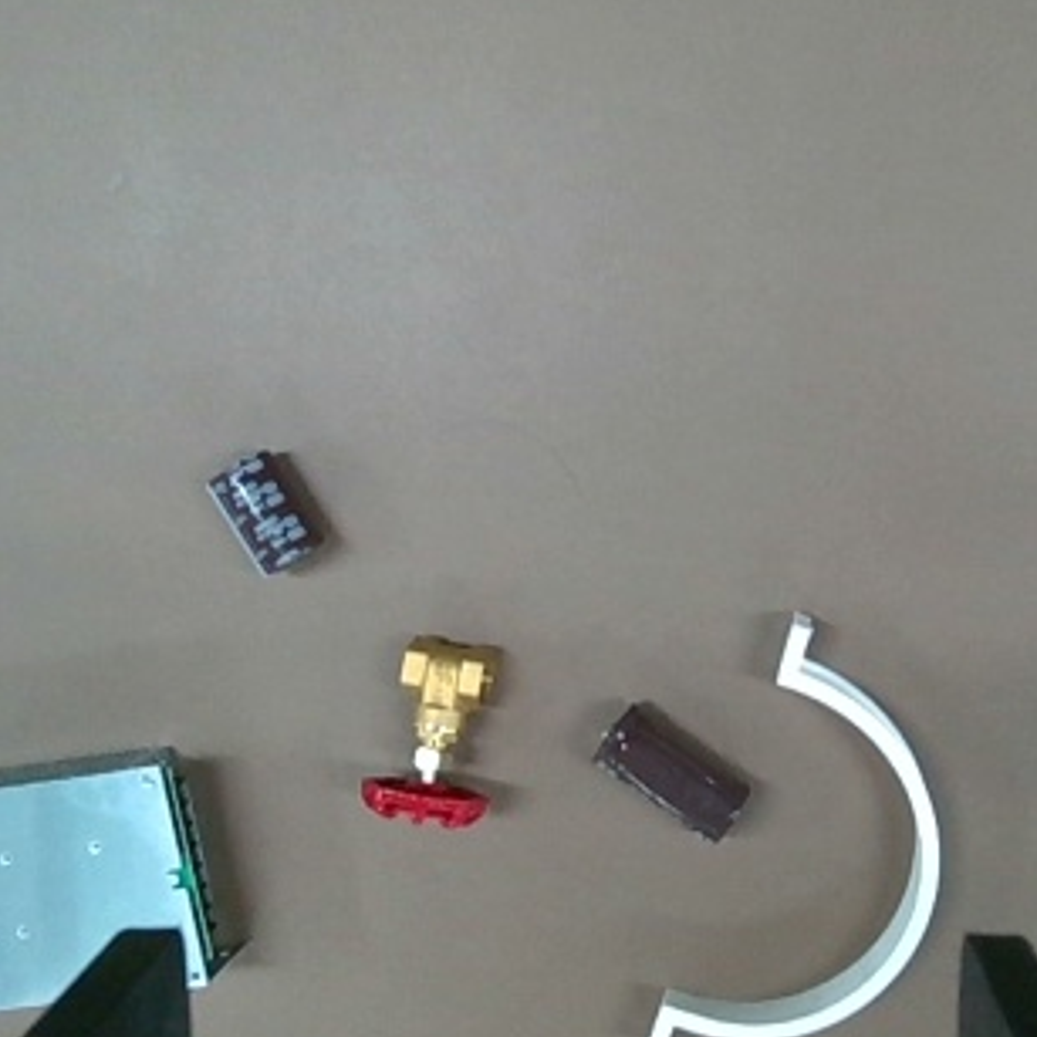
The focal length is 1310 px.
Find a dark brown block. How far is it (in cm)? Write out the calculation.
Location: (677, 768)
Edges: (609, 723), (742, 816)
Apparent size = sqrt((742 - 609)^2 + (816 - 723)^2) = 162 px
Real size: about 6.6 cm
Depth = focal length * real size / apparent size = 1310 * 6.6 / 162 = 53.4 cm
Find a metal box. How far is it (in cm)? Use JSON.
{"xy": [65, 869], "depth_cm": 55.2}
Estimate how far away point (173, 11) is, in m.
0.54
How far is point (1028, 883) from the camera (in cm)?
54.8
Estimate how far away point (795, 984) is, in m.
0.56
